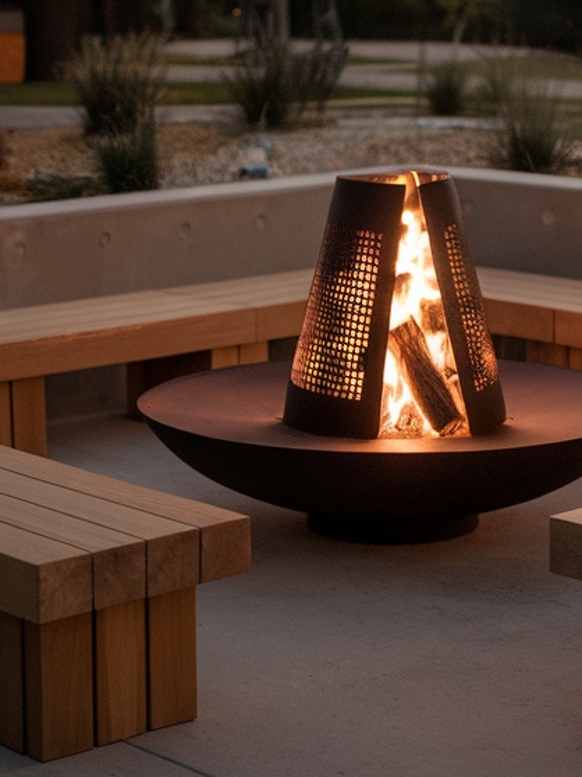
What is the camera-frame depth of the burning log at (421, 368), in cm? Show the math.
Edge pixels: (401, 324), (450, 431)
Physical size across the line of sight ~ 27.9 cm
Size in pixels = sqrt((450 - 401)**2 + (431 - 324)**2) = 118 px
Focal length ~ 1920 px
Distance from the camera = focal length * physical size / size in pixels = 1920 * 27.9 / 118 = 454.0 cm
